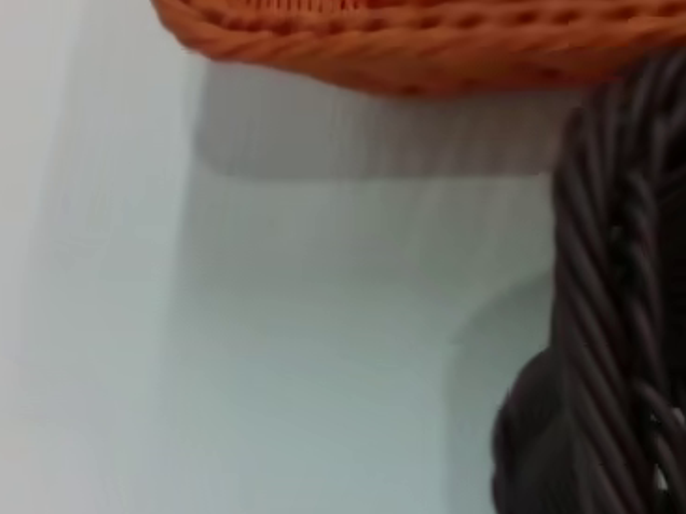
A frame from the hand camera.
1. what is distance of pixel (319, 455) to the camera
37.4 cm
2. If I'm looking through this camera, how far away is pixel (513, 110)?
39.1 cm
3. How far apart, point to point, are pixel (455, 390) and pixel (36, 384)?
16.1 cm
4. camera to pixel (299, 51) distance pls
31.6 cm
